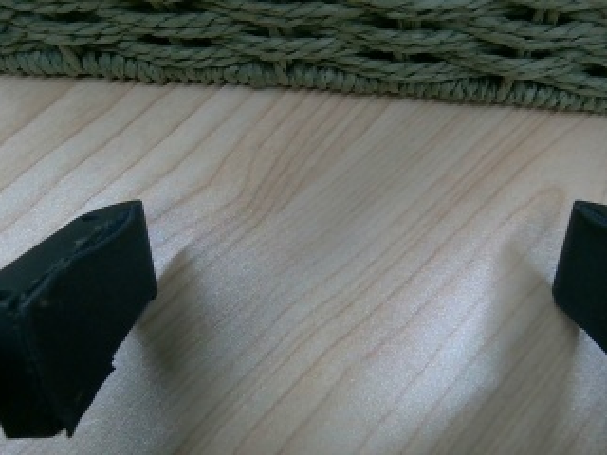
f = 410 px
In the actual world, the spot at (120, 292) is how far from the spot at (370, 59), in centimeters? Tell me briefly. Around 8.2 cm, point to point.
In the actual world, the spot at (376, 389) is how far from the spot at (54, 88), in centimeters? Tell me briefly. Around 12.2 cm, point to point.
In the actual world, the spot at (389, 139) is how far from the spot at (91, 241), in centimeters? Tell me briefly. Around 7.7 cm, point to point.
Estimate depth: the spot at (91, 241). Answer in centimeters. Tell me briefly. Approximately 6.9 cm.
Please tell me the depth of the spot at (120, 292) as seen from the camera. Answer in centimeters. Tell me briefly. 7.5 cm from the camera.
